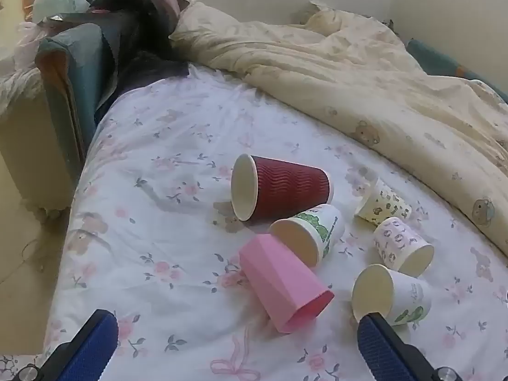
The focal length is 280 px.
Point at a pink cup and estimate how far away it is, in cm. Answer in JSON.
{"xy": [292, 295], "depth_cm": 24.8}
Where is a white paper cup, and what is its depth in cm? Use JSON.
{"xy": [390, 293], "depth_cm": 24.8}
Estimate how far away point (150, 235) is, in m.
0.343
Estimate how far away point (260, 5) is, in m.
1.195
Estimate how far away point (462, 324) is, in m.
0.284
